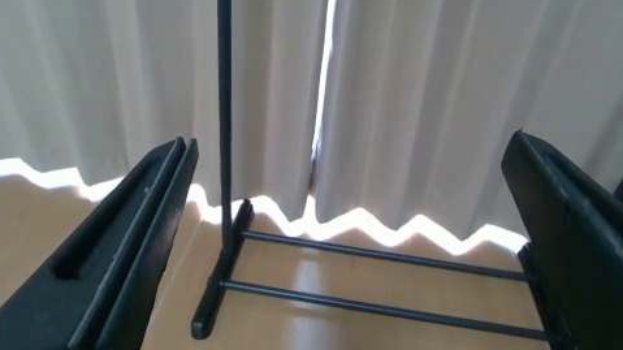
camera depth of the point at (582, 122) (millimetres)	923
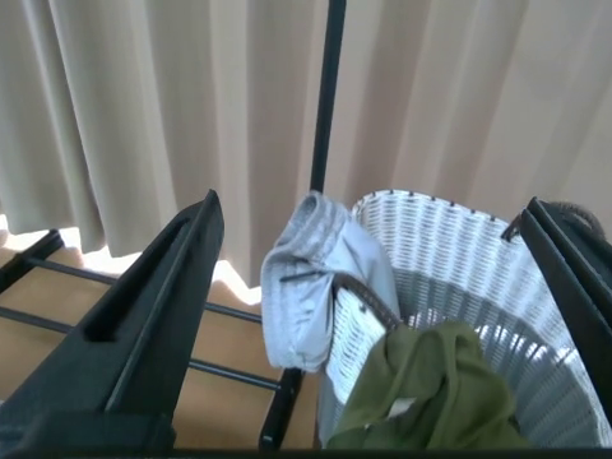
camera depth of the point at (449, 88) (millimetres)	706
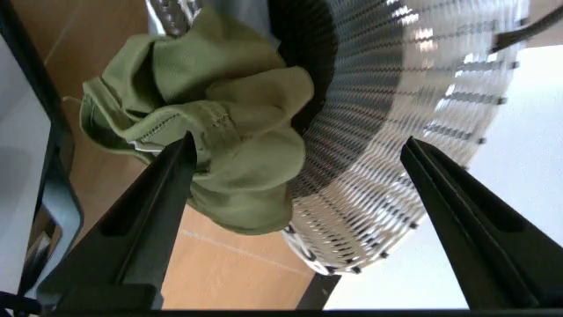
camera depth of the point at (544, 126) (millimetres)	611
